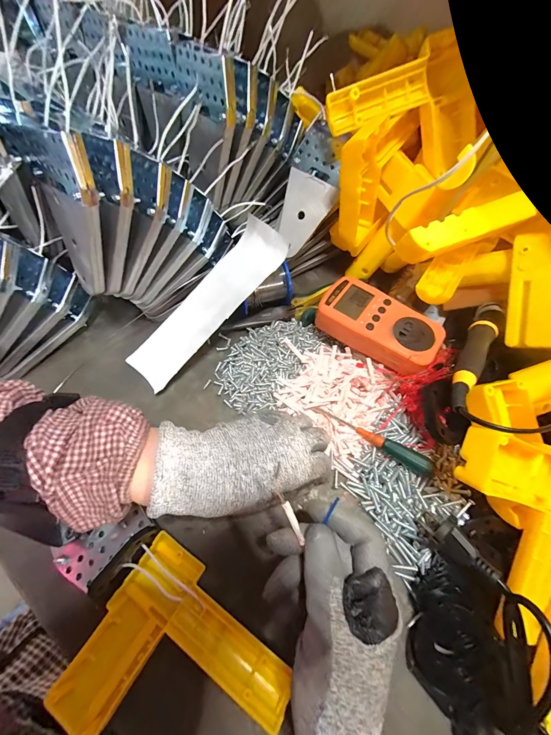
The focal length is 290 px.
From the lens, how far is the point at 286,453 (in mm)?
221

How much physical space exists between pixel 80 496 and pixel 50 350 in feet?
0.710

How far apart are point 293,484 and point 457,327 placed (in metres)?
0.286

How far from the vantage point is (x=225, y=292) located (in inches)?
12.71

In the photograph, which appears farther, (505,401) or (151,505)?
(505,401)

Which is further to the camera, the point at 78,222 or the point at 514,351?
the point at 514,351

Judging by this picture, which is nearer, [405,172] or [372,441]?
[372,441]

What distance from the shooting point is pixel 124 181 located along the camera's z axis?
22.7cm

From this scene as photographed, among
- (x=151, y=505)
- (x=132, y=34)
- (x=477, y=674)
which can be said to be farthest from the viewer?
(x=132, y=34)

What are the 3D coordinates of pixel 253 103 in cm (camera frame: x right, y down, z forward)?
(-2.1, -25.2, 27.7)

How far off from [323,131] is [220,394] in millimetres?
310

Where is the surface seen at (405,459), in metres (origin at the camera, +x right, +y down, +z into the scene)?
(0.120, 0.085, 0.267)

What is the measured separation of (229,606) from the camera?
24.0cm

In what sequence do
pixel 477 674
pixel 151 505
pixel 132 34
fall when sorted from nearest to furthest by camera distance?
pixel 151 505 → pixel 477 674 → pixel 132 34

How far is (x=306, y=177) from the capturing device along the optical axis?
1.079 ft

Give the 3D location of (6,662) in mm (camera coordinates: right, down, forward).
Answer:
(-290, 318, 312)

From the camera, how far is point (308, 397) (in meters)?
0.311

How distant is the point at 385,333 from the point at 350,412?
0.090m

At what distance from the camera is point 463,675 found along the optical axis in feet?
0.726

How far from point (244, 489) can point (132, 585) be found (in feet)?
0.452

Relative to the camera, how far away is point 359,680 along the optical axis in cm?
15.3

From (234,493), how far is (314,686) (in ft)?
0.357

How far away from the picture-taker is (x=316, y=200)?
334 mm
